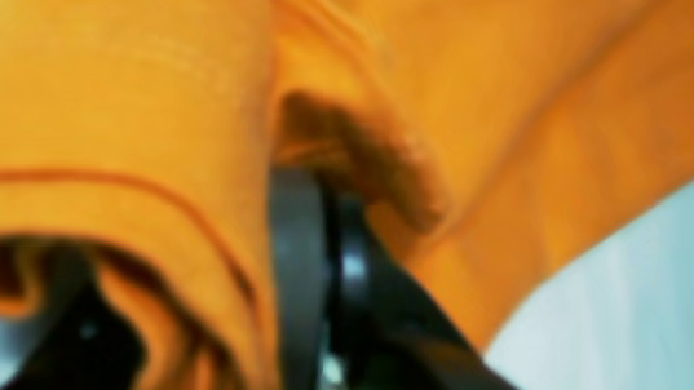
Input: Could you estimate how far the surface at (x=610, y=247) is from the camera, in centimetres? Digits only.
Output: 24.4
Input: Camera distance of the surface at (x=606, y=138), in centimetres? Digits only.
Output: 23.3
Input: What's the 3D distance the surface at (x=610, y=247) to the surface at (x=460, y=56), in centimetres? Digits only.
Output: 10.1
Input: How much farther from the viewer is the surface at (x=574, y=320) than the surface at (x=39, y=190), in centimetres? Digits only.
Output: 14.1
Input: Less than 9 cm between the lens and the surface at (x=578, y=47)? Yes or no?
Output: no
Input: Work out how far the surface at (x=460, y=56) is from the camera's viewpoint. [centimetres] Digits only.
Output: 17.9
